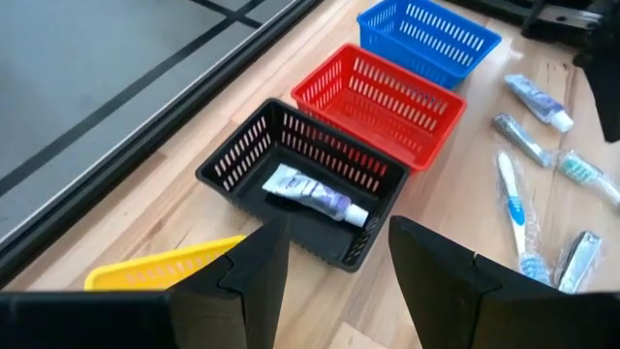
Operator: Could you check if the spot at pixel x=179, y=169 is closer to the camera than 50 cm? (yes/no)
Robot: Yes
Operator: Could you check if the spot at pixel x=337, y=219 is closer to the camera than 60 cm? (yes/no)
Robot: Yes
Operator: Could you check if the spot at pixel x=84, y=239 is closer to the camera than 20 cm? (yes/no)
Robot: No
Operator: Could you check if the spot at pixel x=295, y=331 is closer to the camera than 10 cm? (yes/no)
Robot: No
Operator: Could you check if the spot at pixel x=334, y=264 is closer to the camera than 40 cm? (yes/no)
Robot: Yes
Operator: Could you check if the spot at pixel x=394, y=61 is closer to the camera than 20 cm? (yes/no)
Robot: No
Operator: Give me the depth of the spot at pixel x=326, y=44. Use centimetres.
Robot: 44.8 cm
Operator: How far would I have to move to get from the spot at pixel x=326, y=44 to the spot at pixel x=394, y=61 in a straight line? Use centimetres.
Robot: 10.9 cm
